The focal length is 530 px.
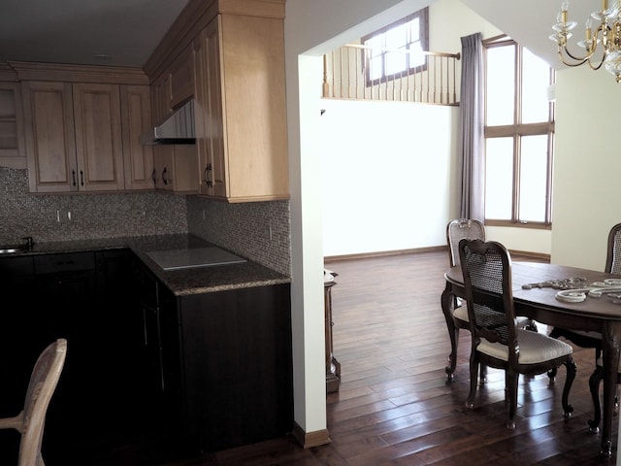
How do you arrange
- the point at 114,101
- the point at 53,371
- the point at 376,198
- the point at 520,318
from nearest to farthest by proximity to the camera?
the point at 53,371
the point at 520,318
the point at 114,101
the point at 376,198

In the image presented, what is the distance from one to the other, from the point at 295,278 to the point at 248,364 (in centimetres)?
53

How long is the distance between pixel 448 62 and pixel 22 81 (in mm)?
7266

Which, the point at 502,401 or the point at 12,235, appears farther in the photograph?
the point at 12,235

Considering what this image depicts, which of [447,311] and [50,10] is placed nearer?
[50,10]

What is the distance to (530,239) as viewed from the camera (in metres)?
8.65

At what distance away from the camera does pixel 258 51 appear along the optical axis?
2746mm

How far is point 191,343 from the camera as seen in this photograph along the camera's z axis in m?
2.71

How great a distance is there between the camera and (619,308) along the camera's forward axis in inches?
105

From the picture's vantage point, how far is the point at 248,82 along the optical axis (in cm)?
274

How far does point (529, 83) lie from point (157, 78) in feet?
21.2

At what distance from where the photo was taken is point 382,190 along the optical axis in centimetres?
905

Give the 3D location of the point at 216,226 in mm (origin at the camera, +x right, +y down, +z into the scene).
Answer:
(-779, -52, 4398)

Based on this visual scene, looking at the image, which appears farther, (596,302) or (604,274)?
(604,274)

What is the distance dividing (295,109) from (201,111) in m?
0.68

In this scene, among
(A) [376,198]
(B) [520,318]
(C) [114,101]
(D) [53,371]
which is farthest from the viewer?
(A) [376,198]

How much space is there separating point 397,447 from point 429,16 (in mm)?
9066

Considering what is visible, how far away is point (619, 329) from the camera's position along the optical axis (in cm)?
261

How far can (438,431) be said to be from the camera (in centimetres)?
294

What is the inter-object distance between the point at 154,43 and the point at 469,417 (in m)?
3.28

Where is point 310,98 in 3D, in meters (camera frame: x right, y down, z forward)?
(0.00, -0.68, 2.68)

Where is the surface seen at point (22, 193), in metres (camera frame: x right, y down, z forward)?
(-2.61, -0.36, 4.79)

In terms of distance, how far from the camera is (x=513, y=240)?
8.95 metres
